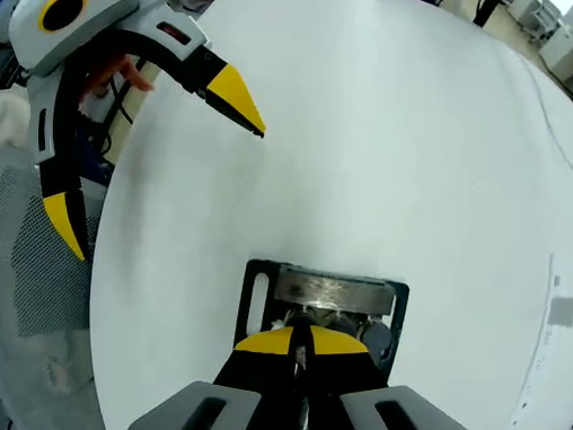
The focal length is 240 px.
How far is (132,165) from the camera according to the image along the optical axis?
220 millimetres

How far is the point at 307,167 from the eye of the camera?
0.21 m

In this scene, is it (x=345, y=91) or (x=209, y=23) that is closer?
(x=345, y=91)

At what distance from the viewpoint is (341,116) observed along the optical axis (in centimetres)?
21.5

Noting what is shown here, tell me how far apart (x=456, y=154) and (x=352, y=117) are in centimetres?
12.0

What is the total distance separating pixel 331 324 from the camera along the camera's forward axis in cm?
12.7

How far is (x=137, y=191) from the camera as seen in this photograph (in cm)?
21.3

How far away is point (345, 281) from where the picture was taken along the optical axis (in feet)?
0.48

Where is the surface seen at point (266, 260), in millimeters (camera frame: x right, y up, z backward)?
(-16, -36, -191)

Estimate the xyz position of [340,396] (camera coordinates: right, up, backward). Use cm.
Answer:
(1.5, -5.4, -5.5)

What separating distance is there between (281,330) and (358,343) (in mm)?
35

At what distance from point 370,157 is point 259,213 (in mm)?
112

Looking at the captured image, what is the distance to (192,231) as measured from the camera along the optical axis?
0.661 ft

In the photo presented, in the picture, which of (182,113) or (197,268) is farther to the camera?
(182,113)

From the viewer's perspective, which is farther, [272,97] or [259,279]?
[272,97]

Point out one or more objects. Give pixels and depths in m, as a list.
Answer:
- vise [326,292]: 0.145 m

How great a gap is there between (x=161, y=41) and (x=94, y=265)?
0.24m

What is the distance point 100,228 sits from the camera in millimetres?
209
